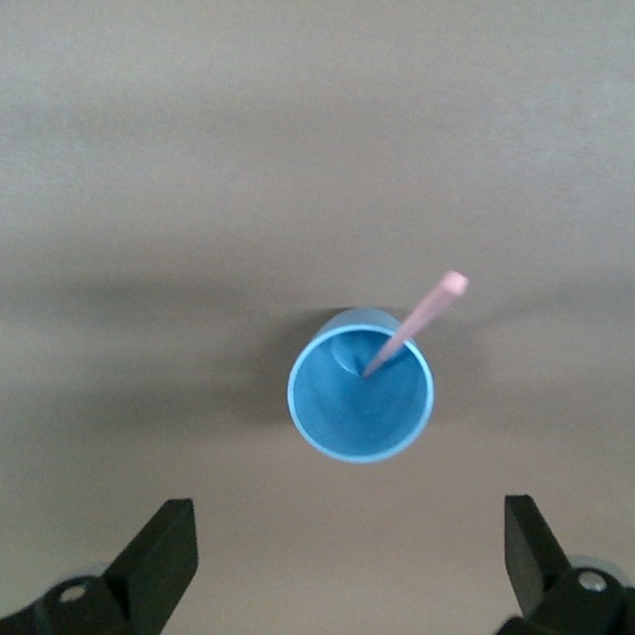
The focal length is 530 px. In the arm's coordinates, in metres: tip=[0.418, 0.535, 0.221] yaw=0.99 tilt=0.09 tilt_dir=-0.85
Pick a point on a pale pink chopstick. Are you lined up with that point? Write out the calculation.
Pale pink chopstick: at (411, 323)
Where the gripper would land: (374, 334)
Error right in the picture ≈ 0.025 m
Error up in the picture ≈ 0.025 m
Picture right, in the arm's axes = (cos(yaw), sin(yaw)) = (cos(0.99), sin(0.99)) = (0.549, 0.836)
Picture up, in the arm's axes = (-sin(yaw), cos(yaw)) = (-0.836, 0.549)
Move = error right * picture right + error up * picture up = 0.025 * (0.549, 0.836) + 0.025 * (-0.836, 0.549) = (-0.007, 0.035) m
New position = tip + move = (0.418, 0.535) + (-0.007, 0.035) = (0.411, 0.570) m
Distance to move = sqrt((-0.007)^2 + 0.035^2) = 0.036 m
Lined up (within 0.02 m)? 0.036 >= 0.02, so no
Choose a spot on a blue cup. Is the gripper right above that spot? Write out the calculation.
Blue cup: at (357, 418)
Where the gripper would land: (374, 334)
Error right in the picture ≈ -0.009 m
Error up in the picture ≈ -0.042 m
Picture right, in the arm's axes = (cos(yaw), sin(yaw)) = (cos(0.99), sin(0.99)) = (0.549, 0.836)
Picture up, in the arm's axes = (-sin(yaw), cos(yaw)) = (-0.836, 0.549)
Move = error right * picture right + error up * picture up = -0.009 * (0.549, 0.836) + (-0.042) * (-0.836, 0.549) = (0.030, -0.031) m
New position = tip + move = (0.418, 0.535) + (0.030, -0.031) = (0.448, 0.504) m
Distance to move = sqrt(0.030^2 + (-0.031)^2) = 0.043 m
Lined up (within 0.02 m)? 0.043 >= 0.02, so no
